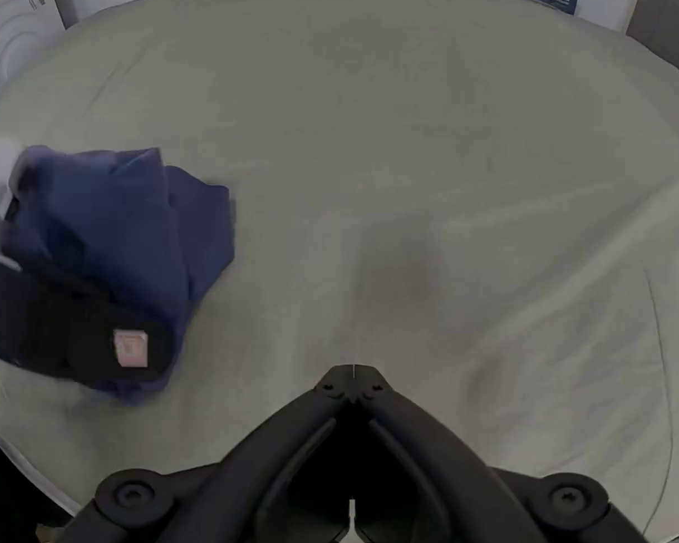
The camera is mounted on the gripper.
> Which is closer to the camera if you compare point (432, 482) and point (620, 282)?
Point (432, 482)
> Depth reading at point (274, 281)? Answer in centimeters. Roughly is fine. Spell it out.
Eighteen centimetres
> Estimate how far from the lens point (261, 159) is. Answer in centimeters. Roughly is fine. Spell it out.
Twenty-three centimetres
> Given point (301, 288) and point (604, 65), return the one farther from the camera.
Point (604, 65)
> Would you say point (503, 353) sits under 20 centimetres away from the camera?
Yes
